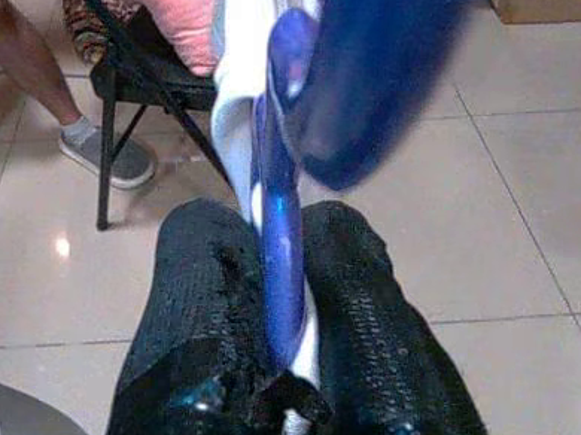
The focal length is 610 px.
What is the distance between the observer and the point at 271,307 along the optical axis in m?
0.069

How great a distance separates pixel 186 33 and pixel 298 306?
919 millimetres

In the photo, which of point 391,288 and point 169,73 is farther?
point 169,73

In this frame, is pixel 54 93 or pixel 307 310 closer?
pixel 307 310

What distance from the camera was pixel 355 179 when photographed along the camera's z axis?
6.4 cm

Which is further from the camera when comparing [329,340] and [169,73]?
[169,73]

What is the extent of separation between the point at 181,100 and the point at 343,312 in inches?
36.55

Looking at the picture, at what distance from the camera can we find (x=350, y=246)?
0.081m

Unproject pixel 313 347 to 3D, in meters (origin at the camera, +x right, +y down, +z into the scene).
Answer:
(0.002, 0.014, 0.068)

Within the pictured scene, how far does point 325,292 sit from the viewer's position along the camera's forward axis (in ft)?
0.243

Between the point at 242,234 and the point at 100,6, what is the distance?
86.4cm

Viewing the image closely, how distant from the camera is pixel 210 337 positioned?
0.208 feet

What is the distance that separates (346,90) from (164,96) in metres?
0.923

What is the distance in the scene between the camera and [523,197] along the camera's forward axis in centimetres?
122.7

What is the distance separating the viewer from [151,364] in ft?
0.207

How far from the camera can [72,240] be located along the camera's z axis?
1206 millimetres

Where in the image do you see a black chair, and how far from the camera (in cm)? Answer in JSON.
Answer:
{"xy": [125, 69], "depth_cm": 92.7}

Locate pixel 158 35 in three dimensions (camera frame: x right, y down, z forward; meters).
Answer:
(-0.236, -0.327, 1.033)
